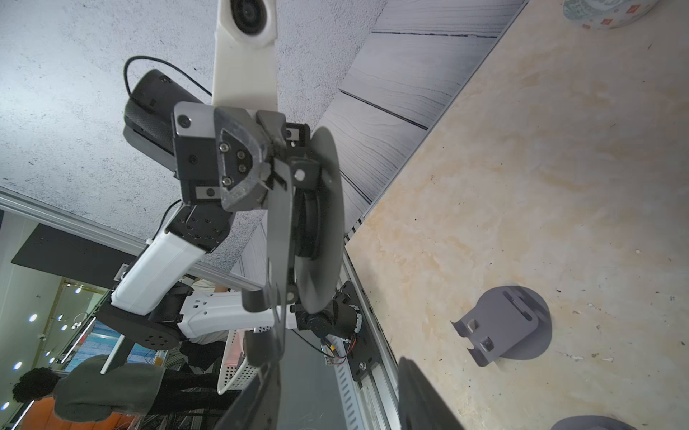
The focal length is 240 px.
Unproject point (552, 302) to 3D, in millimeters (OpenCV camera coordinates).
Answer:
(238, 77, 270)

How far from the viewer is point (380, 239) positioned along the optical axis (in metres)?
0.547

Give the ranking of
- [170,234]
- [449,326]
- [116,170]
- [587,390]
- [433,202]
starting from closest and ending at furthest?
[587,390], [170,234], [449,326], [433,202], [116,170]

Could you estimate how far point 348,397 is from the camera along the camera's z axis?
434 mm

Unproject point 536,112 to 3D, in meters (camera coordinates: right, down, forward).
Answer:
(0.305, -0.168, 0.375)

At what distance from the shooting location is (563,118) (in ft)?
1.112

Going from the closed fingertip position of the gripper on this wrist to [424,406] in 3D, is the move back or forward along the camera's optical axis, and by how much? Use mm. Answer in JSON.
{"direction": "back", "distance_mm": 27}

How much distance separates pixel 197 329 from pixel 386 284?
354mm

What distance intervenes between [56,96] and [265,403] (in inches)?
27.61

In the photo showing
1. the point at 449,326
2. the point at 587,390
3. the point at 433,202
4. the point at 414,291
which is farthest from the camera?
the point at 433,202

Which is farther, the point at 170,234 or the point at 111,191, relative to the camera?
the point at 111,191

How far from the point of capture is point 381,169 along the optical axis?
657mm

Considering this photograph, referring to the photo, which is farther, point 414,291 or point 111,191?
point 111,191

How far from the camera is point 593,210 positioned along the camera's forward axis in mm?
274

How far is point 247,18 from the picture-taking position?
5.95 inches

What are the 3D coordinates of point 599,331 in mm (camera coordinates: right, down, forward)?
(253, 93, 234)

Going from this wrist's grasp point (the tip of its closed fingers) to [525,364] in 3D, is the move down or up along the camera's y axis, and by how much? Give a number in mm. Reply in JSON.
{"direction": "down", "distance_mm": 90}

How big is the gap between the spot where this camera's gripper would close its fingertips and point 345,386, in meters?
0.419

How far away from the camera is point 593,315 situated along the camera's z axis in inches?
9.49

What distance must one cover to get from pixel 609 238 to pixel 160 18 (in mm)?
732

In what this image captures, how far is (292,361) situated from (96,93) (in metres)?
0.679

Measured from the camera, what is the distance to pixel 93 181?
1.762ft

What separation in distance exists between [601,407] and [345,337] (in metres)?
0.341

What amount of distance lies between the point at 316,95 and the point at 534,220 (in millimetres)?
476

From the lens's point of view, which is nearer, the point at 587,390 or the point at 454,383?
the point at 587,390

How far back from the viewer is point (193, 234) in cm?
30.7

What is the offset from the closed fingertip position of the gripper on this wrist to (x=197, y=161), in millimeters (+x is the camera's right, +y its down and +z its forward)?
(-102, -95, 78)
